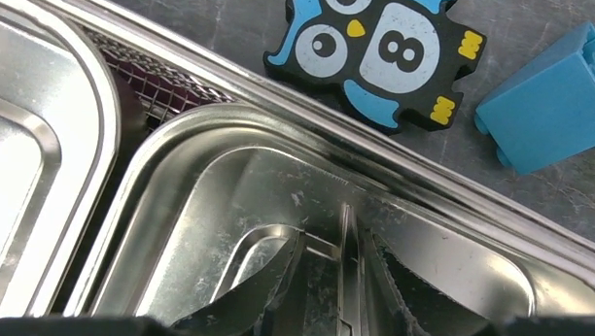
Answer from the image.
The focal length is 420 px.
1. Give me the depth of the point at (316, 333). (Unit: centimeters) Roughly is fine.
16 cm
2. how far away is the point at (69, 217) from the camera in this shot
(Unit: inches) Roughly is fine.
4 in
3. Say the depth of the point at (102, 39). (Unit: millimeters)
99 mm
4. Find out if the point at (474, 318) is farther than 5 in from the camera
no
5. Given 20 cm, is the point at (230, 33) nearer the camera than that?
yes
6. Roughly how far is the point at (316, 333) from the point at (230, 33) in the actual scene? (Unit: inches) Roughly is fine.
5 in
